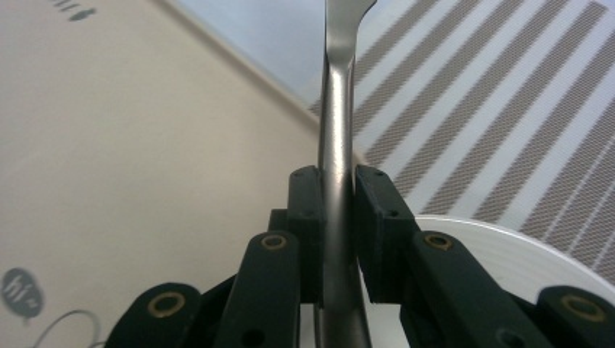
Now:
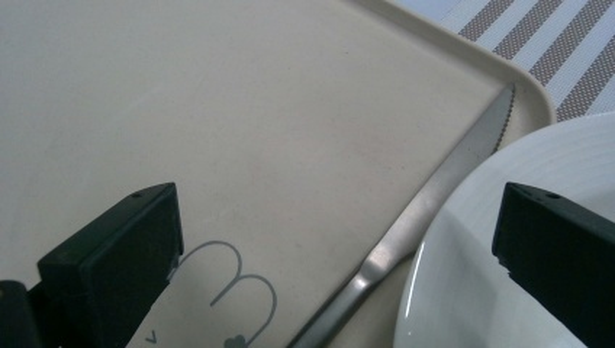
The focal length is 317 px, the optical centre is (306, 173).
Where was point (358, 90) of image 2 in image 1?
[220, 159]
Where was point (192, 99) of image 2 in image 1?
[68, 165]
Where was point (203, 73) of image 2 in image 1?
[81, 136]
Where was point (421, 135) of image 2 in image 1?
[268, 208]
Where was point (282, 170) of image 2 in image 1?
[143, 241]
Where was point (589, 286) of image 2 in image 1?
on the gripper
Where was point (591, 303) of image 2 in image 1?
on the gripper
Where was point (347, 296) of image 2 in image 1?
out of view
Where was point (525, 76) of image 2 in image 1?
[361, 154]
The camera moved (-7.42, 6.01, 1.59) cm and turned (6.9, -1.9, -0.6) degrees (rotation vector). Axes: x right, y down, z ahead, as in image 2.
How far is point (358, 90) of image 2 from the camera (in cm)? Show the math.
Match in image 1: (220, 159)
Lens distortion: small
Corrected for the turn = (220, 159) rotated by (-6.9, 1.9, 0.6) degrees = (231, 196)
Parallax in x = 231 - 358 = -127 px
Pixels from centre = 231 - 306 = -75 px
Depth = (focal length * move right - pixels from centre * move ahead) / parallax = (317 * (-7.42) - (-75) * 1.59) / (-127) = (-2352.14 - (-119.25)) / (-127) = -2232.89 / (-127) = 17.6 cm
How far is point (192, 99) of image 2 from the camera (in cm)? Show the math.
Match in image 1: (68, 165)
Lens distortion: small
Corrected for the turn = (68, 165) rotated by (-6.9, 1.9, 0.6) degrees = (83, 201)
Parallax in x = 83 - 192 = -109 px
Pixels from centre = 83 - 306 = -223 px
Depth = (focal length * move right - pixels from centre * move ahead) / parallax = (317 * (-7.42) - (-223) * 1.59) / (-109) = (-2352.14 - (-354.57)) / (-109) = -1997.57 / (-109) = 18.3 cm
